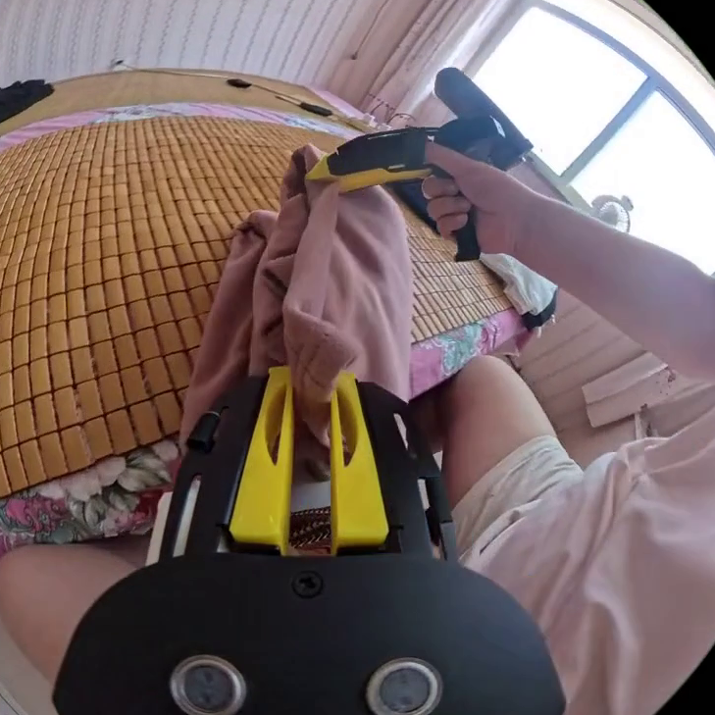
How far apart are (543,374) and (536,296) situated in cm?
113.9

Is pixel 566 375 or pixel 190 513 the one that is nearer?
pixel 190 513

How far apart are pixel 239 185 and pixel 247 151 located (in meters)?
0.176

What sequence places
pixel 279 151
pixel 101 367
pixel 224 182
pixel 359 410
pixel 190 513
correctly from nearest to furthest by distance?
pixel 190 513, pixel 359 410, pixel 101 367, pixel 224 182, pixel 279 151

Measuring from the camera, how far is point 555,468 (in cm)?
28.4

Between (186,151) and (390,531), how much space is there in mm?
673

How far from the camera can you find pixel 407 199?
69.7 cm

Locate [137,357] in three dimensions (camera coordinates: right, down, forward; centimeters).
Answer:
(-20.7, -0.2, 20.8)

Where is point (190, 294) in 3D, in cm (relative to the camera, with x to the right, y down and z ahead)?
(-18.4, -7.2, 26.6)

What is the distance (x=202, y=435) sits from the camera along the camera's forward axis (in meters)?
0.075

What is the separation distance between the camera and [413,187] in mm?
697

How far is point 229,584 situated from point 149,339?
0.263 m

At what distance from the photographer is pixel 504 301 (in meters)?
0.692

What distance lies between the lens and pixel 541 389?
1.590 m

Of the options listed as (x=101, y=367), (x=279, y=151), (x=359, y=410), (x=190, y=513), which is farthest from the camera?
(x=279, y=151)

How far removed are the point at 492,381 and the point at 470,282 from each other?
0.963ft

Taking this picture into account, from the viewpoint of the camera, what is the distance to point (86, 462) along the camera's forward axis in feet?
0.466

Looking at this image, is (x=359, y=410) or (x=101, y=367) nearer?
(x=359, y=410)

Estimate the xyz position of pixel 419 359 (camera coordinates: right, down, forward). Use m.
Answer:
(0.092, 0.003, 0.408)

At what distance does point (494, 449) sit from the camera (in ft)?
1.121

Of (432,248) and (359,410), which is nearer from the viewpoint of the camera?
(359,410)

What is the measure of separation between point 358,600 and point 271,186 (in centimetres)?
57.8

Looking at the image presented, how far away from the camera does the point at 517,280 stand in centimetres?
68.4
